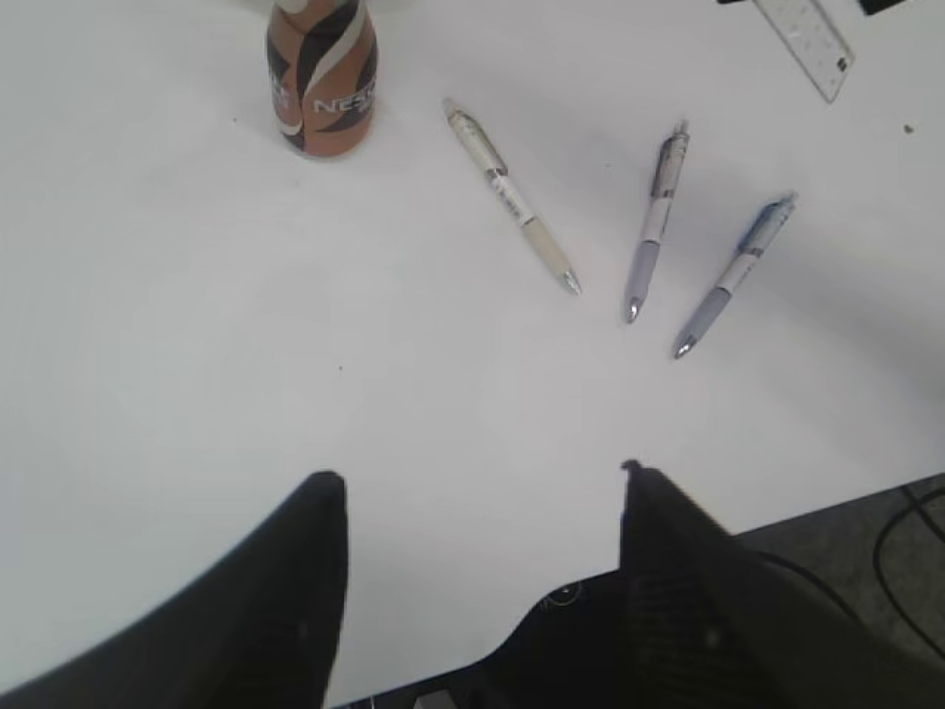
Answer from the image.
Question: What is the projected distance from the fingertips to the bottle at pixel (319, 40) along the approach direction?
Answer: approx. 266 mm

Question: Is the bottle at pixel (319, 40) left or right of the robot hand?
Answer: left

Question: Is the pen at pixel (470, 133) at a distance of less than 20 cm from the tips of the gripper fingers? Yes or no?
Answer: no

